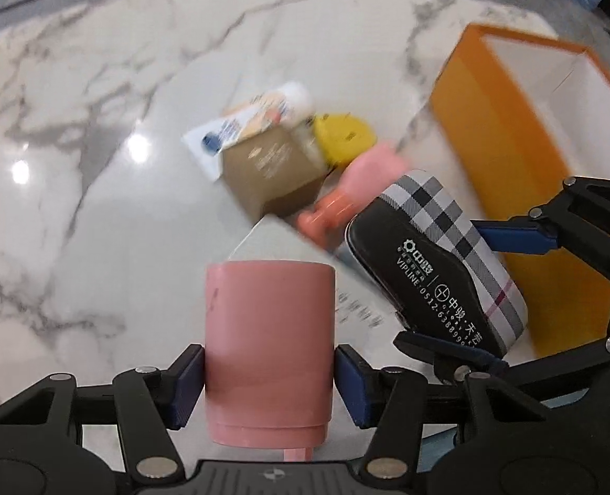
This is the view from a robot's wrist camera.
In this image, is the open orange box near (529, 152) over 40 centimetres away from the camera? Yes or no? No
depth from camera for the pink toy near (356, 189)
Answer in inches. Around 11 inches
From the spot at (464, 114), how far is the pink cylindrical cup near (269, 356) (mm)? Around 299 millimetres
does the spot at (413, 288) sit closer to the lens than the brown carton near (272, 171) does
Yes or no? Yes
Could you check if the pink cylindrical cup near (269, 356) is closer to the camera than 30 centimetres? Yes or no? Yes
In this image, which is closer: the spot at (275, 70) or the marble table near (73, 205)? The marble table near (73, 205)
